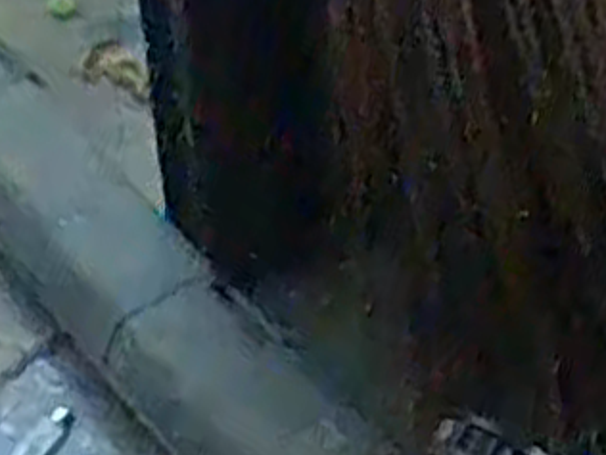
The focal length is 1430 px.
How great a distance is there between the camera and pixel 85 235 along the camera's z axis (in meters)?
0.748

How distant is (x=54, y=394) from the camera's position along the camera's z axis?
714 millimetres

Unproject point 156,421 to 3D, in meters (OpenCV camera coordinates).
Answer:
(-0.070, 0.092, 0.679)

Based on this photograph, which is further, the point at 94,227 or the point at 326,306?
the point at 94,227

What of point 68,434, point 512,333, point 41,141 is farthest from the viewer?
point 41,141

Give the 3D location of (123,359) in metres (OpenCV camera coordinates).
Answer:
(-0.088, 0.065, 0.700)

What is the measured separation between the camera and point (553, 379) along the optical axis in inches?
24.22

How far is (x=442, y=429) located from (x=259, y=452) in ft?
0.276

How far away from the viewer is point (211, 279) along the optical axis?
69.3 cm

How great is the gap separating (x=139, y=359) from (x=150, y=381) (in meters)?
0.015

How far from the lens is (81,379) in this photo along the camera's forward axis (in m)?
0.709

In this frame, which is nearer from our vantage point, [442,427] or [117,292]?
[442,427]

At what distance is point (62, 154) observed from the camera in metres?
0.777

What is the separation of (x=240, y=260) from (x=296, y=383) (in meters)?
0.067

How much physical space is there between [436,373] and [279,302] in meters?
0.080

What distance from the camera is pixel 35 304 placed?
0.744 metres

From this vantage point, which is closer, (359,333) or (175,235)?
(359,333)

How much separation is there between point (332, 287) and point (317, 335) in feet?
0.106

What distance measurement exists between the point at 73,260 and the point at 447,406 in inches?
8.98

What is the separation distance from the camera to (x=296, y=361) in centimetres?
65.4

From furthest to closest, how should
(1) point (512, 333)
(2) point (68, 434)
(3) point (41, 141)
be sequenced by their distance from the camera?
(3) point (41, 141)
(2) point (68, 434)
(1) point (512, 333)

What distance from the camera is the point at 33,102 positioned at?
2.597 feet

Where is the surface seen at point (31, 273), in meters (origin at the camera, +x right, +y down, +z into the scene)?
(-0.143, 0.024, 0.755)
